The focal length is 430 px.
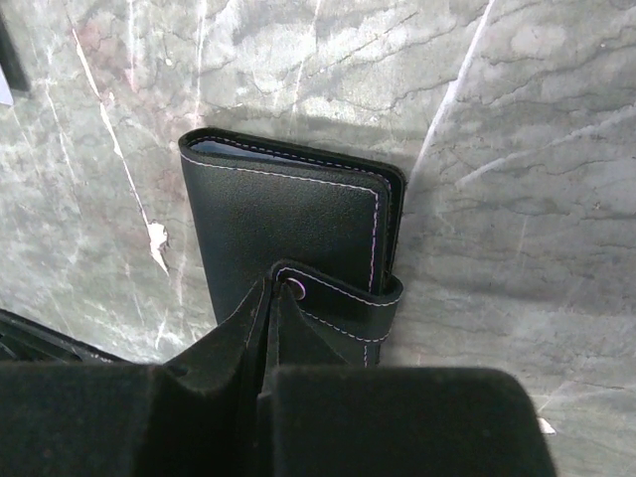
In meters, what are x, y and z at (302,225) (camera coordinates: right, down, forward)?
(-0.005, -0.004, 0.137)

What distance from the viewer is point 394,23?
107mm

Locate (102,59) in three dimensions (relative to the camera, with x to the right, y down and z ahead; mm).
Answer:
(-80, -66, 153)

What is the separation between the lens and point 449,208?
12.8 cm

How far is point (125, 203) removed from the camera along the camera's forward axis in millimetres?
198

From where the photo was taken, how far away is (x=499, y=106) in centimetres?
10.7

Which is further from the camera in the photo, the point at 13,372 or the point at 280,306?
the point at 280,306

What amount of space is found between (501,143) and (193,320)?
0.586 ft

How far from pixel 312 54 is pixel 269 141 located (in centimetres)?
3.2

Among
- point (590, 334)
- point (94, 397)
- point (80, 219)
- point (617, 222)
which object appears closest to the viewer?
point (94, 397)

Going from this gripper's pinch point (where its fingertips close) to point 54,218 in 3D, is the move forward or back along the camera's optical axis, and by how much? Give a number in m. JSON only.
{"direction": "forward", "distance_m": 0.089}

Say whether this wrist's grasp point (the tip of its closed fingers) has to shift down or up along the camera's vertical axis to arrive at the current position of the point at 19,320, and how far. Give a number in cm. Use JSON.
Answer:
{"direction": "down", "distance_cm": 5.6}

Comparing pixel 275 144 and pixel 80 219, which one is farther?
pixel 80 219

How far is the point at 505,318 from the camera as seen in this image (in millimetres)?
142

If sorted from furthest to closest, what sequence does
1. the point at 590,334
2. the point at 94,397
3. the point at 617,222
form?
the point at 590,334 > the point at 617,222 > the point at 94,397

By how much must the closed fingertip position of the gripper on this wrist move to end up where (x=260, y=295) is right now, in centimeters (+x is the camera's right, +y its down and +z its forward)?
(-0.1, -0.1, -2.4)

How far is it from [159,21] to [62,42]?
0.053m

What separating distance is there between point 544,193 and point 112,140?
6.32 inches

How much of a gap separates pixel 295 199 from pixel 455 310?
0.066m

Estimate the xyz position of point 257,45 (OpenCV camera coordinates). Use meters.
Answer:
(-0.018, -0.057, 0.125)

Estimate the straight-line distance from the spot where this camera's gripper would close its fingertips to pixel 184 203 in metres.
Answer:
0.061

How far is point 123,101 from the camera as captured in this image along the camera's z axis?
161 mm

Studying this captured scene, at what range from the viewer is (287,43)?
0.121 m

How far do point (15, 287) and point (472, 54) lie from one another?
371 mm

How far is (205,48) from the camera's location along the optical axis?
0.133 m

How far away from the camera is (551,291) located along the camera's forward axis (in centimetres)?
12.9

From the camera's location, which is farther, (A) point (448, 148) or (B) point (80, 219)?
(B) point (80, 219)
